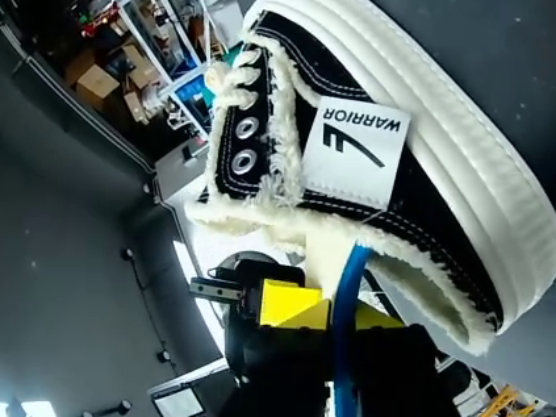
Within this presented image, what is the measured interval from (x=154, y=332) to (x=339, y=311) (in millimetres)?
3760

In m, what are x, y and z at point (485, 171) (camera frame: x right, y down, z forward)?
(0.067, -0.011, 0.071)

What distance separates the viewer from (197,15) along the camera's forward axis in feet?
7.02

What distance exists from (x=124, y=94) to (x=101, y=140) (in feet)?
3.29

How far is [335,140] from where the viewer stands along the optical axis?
0.09 metres

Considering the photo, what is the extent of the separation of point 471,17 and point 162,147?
4.36 metres

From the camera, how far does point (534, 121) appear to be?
0.06 meters

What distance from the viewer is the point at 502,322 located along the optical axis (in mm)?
66

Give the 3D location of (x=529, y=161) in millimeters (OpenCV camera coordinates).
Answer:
(86, -16, 65)

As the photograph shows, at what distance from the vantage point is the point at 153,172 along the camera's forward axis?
157.53 inches

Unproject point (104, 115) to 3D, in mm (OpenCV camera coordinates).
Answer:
(-2261, -1088, 2849)

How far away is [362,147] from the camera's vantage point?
0.282 ft

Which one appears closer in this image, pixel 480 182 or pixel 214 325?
pixel 480 182

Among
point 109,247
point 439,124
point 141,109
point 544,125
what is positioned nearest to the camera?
point 544,125

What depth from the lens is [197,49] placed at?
2429 millimetres

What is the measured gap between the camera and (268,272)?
9.01 inches

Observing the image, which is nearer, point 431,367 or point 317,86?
point 431,367

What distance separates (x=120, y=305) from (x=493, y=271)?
3.51m

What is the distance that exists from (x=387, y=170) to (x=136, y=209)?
4.37m

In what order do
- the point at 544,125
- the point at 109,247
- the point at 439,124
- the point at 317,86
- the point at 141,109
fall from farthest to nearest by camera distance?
1. the point at 109,247
2. the point at 141,109
3. the point at 317,86
4. the point at 439,124
5. the point at 544,125

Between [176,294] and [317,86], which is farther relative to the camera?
[176,294]

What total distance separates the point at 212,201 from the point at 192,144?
4096 mm

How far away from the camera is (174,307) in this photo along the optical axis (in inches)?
132.12
